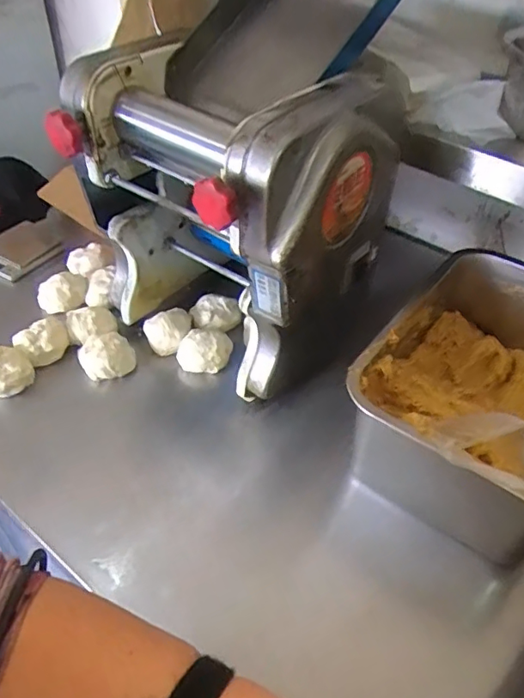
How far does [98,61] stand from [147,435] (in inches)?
17.90

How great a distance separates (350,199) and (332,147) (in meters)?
0.07

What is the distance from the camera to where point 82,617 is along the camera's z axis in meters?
0.29

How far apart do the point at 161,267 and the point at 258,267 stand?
275mm

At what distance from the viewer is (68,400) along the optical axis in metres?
0.75

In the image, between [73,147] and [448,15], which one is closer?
[73,147]

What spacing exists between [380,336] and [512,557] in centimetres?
26.8

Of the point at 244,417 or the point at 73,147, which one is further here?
the point at 244,417

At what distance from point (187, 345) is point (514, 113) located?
490 mm

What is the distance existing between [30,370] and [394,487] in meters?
0.48

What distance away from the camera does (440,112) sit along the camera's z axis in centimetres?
64.5

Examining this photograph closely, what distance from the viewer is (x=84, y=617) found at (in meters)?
0.29

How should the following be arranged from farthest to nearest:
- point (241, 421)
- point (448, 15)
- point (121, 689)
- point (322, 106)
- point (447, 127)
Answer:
point (448, 15) → point (241, 421) → point (447, 127) → point (322, 106) → point (121, 689)

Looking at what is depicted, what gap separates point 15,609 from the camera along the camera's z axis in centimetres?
27.8

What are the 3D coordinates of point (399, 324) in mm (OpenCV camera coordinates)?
(156, -28, 620)

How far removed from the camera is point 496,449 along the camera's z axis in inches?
22.00

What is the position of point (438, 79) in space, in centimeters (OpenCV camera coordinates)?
(22.2, -33.9, 69.3)

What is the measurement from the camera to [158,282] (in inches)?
31.00

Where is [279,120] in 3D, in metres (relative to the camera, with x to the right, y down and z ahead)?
(0.016, -0.205, 0.495)

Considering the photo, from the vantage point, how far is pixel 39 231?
3.136 ft

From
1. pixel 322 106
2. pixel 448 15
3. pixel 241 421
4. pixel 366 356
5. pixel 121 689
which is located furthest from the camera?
pixel 448 15

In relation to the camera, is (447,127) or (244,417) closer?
(447,127)

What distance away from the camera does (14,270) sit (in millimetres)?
889
